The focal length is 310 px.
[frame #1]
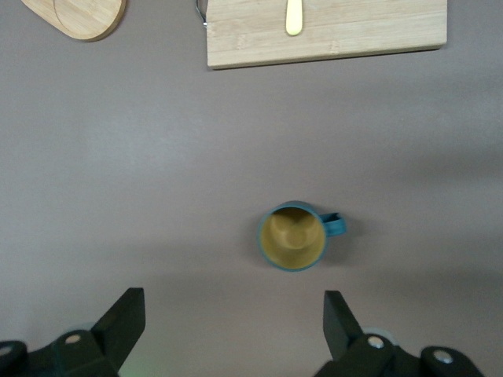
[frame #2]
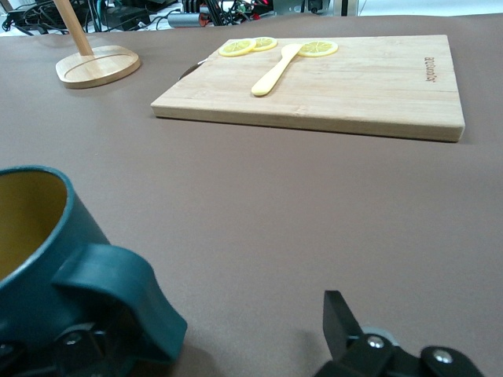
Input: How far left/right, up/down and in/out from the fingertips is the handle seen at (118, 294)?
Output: 3.5 centimetres left / 3.3 centimetres up / 5.9 centimetres back
